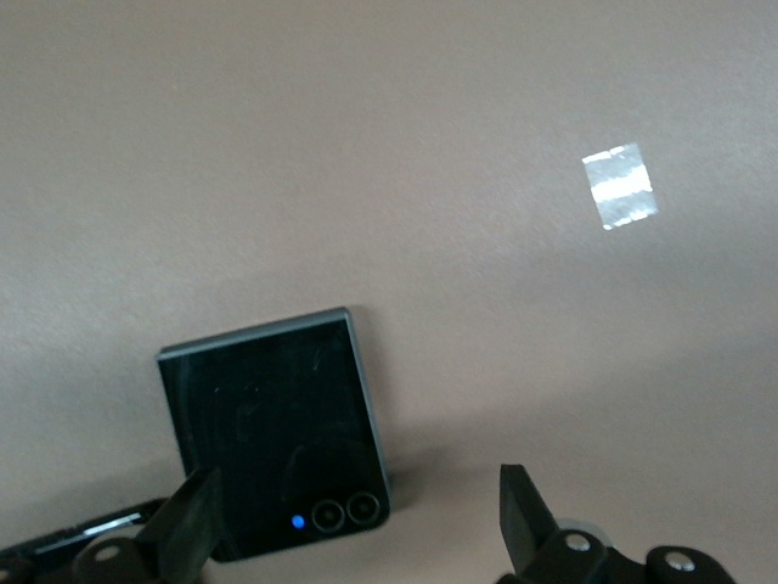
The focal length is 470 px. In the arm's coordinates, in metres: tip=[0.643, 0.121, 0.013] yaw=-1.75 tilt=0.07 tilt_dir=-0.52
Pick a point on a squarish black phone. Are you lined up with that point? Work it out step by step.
Squarish black phone: at (276, 432)
Where the gripper would land: (364, 464)
Error right in the image: about -0.033 m
Error up in the image: about 0.012 m
Image right, in the arm's axes = (cos(yaw), sin(yaw)) = (cos(-1.75), sin(-1.75)) = (-0.178, -0.984)
Image up, in the arm's axes = (-sin(yaw), cos(yaw)) = (0.984, -0.178)
Move = error right * image right + error up * image up = -0.033 * (-0.178, -0.984) + 0.012 * (0.984, -0.178) = (0.018, 0.030) m
Goal = tip + move = (0.643, 0.121) + (0.018, 0.030) = (0.661, 0.151) m
Length of the move = sqrt(0.018^2 + 0.030^2) = 0.035 m
Lined up (within 0.02 m)? 0.035 >= 0.02, so no
